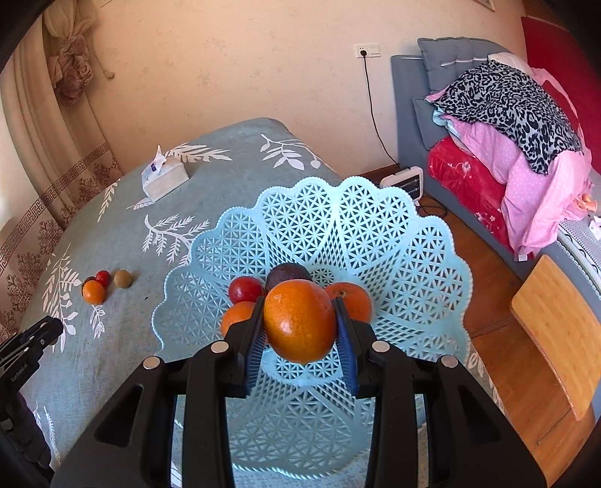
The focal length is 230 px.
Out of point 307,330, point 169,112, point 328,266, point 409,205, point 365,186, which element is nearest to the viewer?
point 307,330

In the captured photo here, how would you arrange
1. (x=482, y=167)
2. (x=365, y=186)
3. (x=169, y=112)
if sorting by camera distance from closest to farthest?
(x=365, y=186) → (x=482, y=167) → (x=169, y=112)

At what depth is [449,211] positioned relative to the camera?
1179mm

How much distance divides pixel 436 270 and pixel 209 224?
276mm

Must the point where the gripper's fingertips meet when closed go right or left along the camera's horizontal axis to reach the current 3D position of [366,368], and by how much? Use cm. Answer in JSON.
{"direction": "right", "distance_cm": 2.2}

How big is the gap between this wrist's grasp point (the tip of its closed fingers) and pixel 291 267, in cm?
4.9

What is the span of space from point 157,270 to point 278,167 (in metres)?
0.24

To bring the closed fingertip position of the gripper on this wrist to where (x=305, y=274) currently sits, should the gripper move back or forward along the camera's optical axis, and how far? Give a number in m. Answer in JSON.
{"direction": "forward", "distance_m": 0.039}

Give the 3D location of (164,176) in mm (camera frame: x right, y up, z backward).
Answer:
(-262, 138, -388)

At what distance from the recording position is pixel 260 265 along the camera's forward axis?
21.5cm

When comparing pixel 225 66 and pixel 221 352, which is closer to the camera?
pixel 221 352

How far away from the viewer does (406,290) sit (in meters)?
0.15

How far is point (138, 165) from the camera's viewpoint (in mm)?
1012

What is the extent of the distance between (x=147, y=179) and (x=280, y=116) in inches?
37.89

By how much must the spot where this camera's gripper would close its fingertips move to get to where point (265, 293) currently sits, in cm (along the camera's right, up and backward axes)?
(-2.8, -0.2, -5.5)

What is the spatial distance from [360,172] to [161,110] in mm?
1304

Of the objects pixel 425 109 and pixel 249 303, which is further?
pixel 425 109

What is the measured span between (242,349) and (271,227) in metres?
0.15

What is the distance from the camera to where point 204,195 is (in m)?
0.36

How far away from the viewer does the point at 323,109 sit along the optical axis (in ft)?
3.78

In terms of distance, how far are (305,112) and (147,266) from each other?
119.4cm

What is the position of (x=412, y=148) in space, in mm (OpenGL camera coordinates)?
(749, 638, -1284)

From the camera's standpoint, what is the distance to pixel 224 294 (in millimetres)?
198

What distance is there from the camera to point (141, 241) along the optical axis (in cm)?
31.9

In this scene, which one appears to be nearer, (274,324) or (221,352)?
(221,352)

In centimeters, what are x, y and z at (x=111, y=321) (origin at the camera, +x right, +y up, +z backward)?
(-24.3, -9.8, -21.8)

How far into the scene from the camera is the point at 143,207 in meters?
0.40
